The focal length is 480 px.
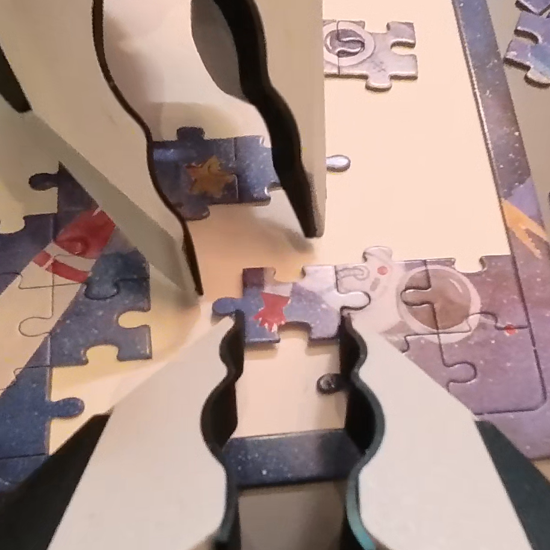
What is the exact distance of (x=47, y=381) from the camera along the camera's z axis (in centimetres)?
15.3

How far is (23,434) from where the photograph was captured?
0.145m

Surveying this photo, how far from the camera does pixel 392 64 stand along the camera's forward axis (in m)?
0.208

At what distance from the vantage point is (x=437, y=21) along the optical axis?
220mm

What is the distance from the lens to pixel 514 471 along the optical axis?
0.075m

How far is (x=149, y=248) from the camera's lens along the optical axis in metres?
0.144

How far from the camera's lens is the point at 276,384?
0.152 meters

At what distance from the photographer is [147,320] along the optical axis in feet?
0.530

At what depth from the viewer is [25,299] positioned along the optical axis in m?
0.165

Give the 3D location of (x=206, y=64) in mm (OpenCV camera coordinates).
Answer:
(-24, -71, 190)

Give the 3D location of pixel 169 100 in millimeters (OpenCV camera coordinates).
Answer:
(-40, -63, 201)
